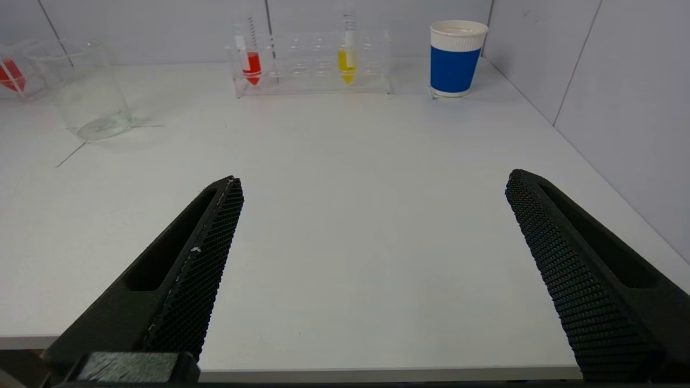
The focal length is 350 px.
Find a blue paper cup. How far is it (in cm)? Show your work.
Position in the image: (459, 35)
Endpoints: (431, 58), (478, 59)
Apparent size = sqrt((478 - 431)**2 + (59 - 58)**2) = 47 px
Actual size ~ 6.3 cm
Depth = focal length * actual size / apparent size = 350 * 6.3 / 47 = 46.9 cm
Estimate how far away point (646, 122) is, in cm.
30.1
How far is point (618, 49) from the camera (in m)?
0.331
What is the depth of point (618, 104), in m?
0.333
